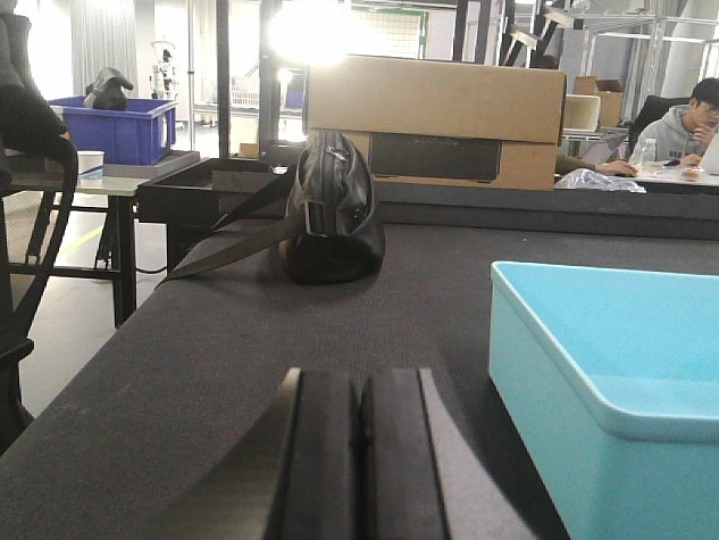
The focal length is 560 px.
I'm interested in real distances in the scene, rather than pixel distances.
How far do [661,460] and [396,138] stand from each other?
836 millimetres

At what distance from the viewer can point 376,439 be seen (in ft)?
0.29

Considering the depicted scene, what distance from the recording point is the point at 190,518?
7.6 cm

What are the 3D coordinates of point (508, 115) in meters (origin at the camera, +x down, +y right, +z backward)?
(-0.287, 0.276, -1.042)

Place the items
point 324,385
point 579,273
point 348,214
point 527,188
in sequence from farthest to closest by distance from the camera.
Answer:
point 527,188
point 348,214
point 579,273
point 324,385

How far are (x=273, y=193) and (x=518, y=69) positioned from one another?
1.622ft

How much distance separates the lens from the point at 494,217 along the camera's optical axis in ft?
3.53

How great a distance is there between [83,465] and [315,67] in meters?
0.82

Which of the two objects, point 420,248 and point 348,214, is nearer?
point 348,214

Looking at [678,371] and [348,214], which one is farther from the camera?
[348,214]

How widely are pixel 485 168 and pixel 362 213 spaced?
433 mm

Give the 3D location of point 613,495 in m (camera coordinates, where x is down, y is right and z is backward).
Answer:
(0.110, 0.125, -0.287)

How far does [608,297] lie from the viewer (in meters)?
0.51

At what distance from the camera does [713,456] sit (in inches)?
10.94

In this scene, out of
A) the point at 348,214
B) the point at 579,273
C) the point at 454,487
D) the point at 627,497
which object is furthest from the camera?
the point at 348,214

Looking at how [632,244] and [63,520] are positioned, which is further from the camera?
[632,244]

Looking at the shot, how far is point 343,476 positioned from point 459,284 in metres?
0.68

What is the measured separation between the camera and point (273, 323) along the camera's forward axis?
1.934ft

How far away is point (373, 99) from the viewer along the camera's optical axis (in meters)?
1.02

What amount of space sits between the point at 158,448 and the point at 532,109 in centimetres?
90.6

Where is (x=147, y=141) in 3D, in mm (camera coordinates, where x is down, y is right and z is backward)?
(-403, -665, -1742)

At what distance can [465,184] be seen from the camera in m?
1.07

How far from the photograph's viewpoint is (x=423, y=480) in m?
0.08
